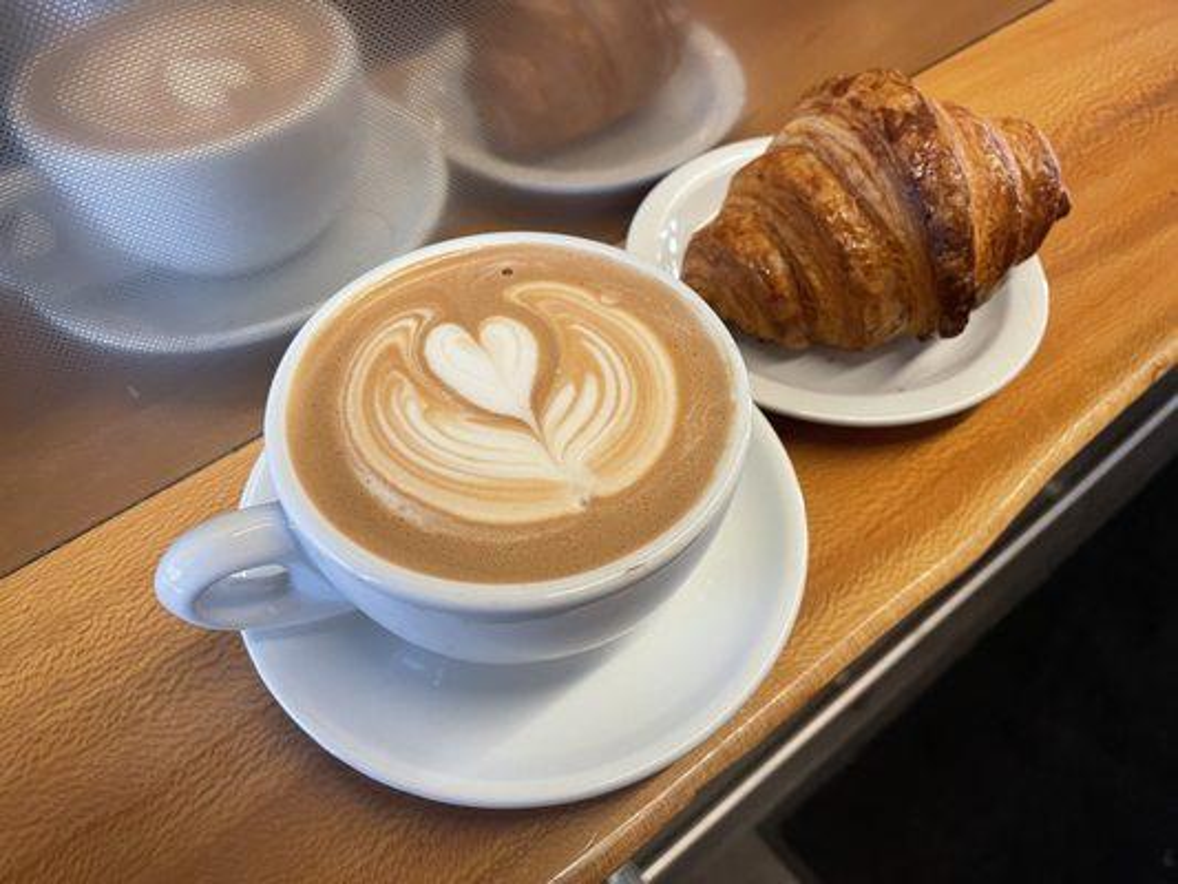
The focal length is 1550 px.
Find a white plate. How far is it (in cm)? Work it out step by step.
Pixel: (560, 697)
Edge pixels: (317, 741), (798, 604)
Size in the image = √((798 - 317)² + (741 - 604)²) = 500 px
True size ≈ 13.0 cm
Depth = focal length · true size / size in the image = 1550 · 13.0 / 500 = 40.3 cm
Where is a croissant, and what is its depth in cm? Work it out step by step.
Pixel: (874, 217)
Edge pixels: (684, 279), (1055, 160)
Size in the image = √((1055 - 684)² + (279 - 160)²) = 390 px
True size ≈ 12.6 cm
Depth = focal length · true size / size in the image = 1550 · 12.6 / 390 = 50.1 cm
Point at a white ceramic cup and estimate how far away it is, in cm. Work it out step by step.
Pixel: (421, 593)
Edge pixels: (155, 580), (734, 482)
Size in the image = √((734 - 155)² + (580 - 482)²) = 587 px
True size ≈ 14.1 cm
Depth = focal length · true size / size in the image = 1550 · 14.1 / 587 = 37.2 cm
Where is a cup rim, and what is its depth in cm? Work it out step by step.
Pixel: (502, 591)
Edge pixels: (272, 476), (745, 440)
Size in the image = √((745 - 272)² + (476 - 440)²) = 474 px
True size ≈ 11.1 cm
Depth = focal length · true size / size in the image = 1550 · 11.1 / 474 = 36.3 cm
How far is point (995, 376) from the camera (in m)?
0.495
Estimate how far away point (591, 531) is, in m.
0.376
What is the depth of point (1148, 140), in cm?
61.6
